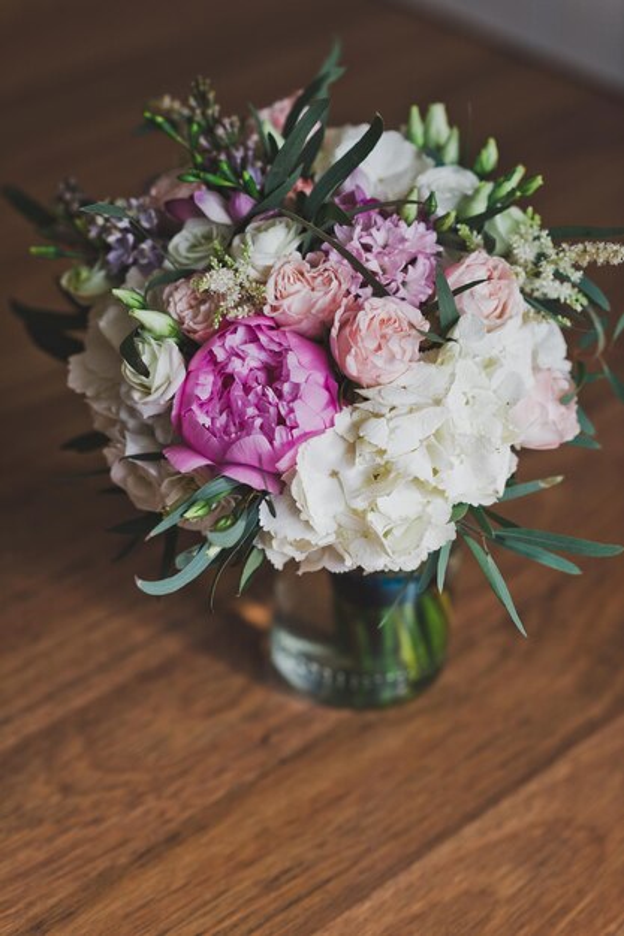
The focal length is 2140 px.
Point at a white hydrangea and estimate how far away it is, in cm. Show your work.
Pixel: (395, 470)
Opposite edges: (273, 562), (500, 383)
Span in the image = sqrt((500 - 273)^2 + (562 - 383)^2) = 289 px
Actual span ≈ 14.0 cm
Distance = focal length * actual span / span in the image = 2140 * 14.0 / 289 = 103.7 cm
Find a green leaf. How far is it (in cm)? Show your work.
Pixel: (343, 168)
Opposite edges: (306, 216), (382, 120)
Span in the image = sqrt((382 - 306)^2 + (216 - 120)^2) = 122 px
Actual span ≈ 6.0 cm
Distance = focal length * actual span / span in the image = 2140 * 6.0 / 122 = 105.2 cm
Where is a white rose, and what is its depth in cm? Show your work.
Pixel: (379, 162)
Opposite edges: (323, 144), (419, 174)
Span in the image = sqrt((419 - 323)^2 + (174 - 144)^2) = 101 px
Actual span ≈ 5.2 cm
Distance = focal length * actual span / span in the image = 2140 * 5.2 / 101 = 110.2 cm
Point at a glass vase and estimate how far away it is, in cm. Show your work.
Pixel: (358, 636)
Opposite edges: (271, 631), (446, 640)
Span in the image = sqrt((446 - 271)^2 + (640 - 631)^2) = 175 px
Actual span ≈ 10.1 cm
Distance = focal length * actual span / span in the image = 2140 * 10.1 / 175 = 123.5 cm
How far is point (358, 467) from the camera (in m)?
1.03
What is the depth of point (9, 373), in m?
1.47
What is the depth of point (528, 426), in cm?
108.1
